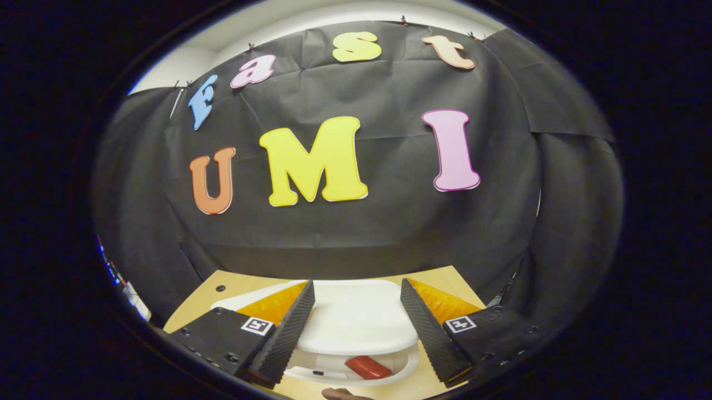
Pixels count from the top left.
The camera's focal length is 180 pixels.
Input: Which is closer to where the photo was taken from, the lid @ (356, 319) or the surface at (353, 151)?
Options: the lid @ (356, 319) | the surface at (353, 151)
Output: the lid @ (356, 319)
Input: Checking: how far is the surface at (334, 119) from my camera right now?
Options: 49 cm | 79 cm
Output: 49 cm
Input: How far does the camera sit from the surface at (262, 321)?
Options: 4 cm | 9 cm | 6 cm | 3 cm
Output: 6 cm
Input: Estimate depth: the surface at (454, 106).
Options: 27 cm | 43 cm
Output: 43 cm
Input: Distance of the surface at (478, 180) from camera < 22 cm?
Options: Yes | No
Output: No
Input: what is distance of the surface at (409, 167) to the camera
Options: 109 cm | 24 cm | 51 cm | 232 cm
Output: 51 cm
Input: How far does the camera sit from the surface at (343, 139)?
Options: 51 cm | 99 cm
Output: 51 cm
